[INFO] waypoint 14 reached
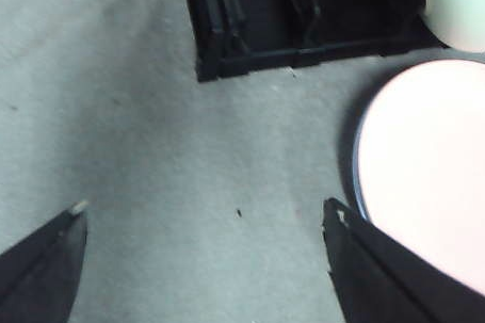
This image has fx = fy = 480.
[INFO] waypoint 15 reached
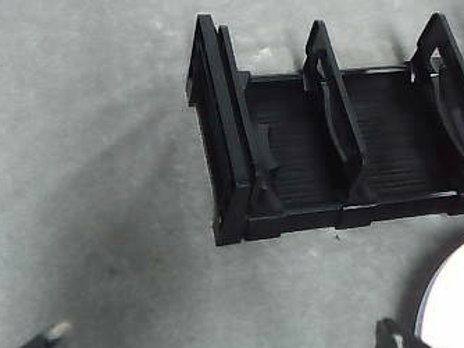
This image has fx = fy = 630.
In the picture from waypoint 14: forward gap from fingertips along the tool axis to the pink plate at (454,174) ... 232 mm.
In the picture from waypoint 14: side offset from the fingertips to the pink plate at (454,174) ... 193 mm to the right.
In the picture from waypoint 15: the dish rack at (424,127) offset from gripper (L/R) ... 141 mm to the right.
